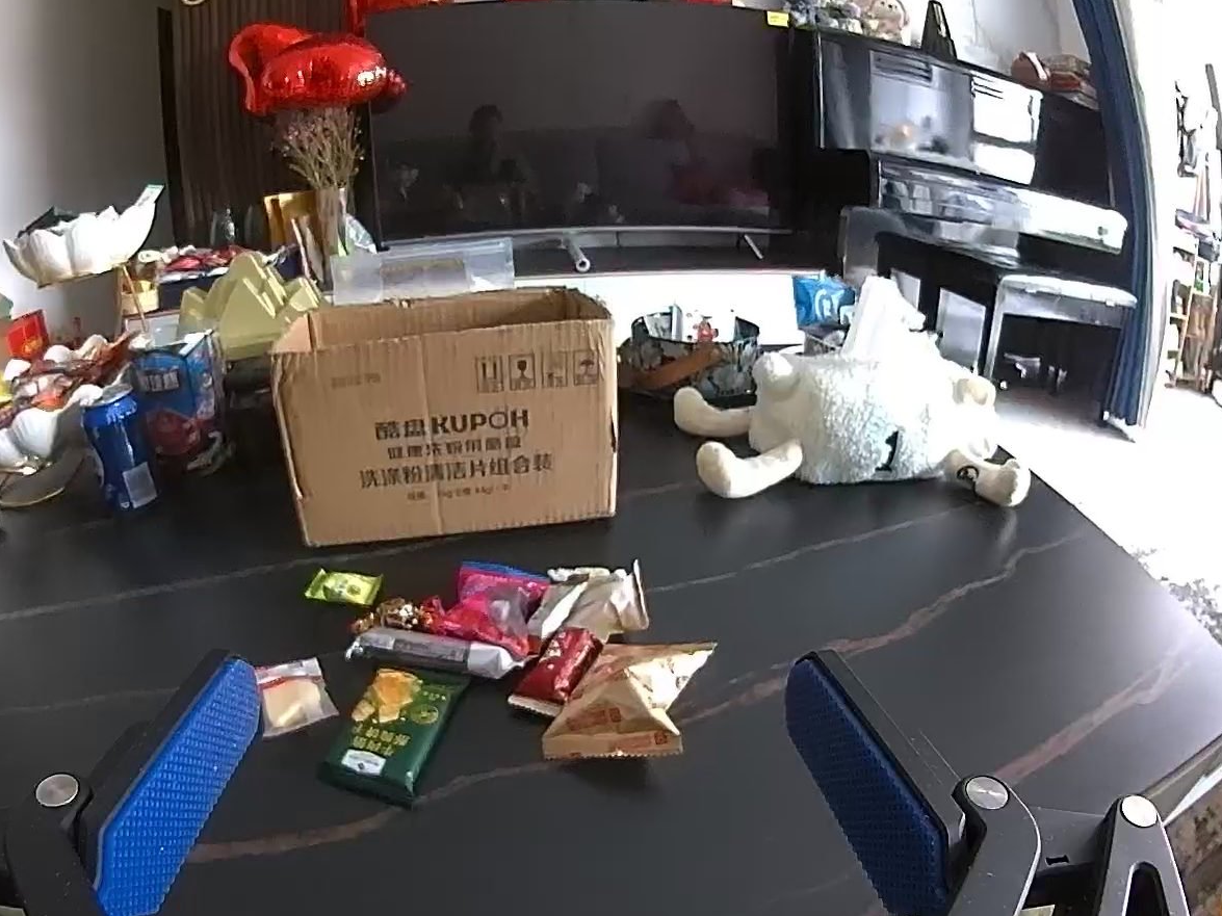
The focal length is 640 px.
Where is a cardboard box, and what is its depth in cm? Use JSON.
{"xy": [451, 415], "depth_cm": 41.7}
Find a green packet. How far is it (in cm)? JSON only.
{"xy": [388, 738], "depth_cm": 28.7}
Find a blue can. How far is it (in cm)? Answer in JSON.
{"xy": [110, 419], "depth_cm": 46.3}
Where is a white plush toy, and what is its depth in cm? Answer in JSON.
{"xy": [879, 410], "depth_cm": 46.5}
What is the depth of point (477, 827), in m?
0.251
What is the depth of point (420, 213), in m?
1.707
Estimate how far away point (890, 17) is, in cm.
140.4
